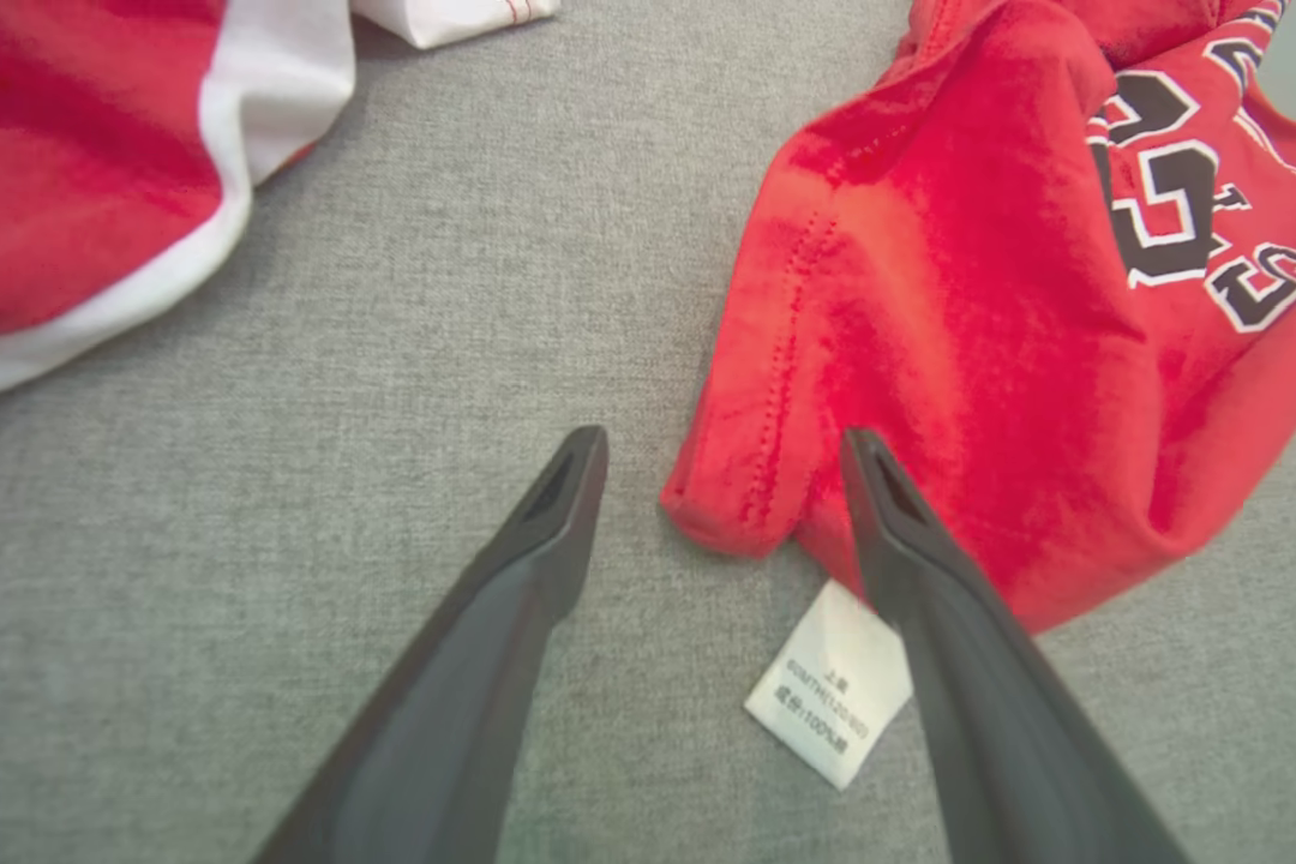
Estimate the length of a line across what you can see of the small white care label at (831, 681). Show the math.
Actual span ≈ 2.5 cm
Edges: (783, 648), (890, 722)
Span in the image = √((890 - 783)² + (722 - 648)²) = 130 px
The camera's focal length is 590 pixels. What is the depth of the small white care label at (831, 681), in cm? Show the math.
Depth = focal length × actual span / span in the image = 590 × 2.5 / 130 = 11.3 cm
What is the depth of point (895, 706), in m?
0.113
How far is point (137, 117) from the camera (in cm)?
9.5
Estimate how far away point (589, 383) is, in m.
0.123
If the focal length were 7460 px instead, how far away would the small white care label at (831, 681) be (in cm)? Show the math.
Depth = focal length × actual span / span in the image = 7460 × 2.5 / 130 = 143.5 cm
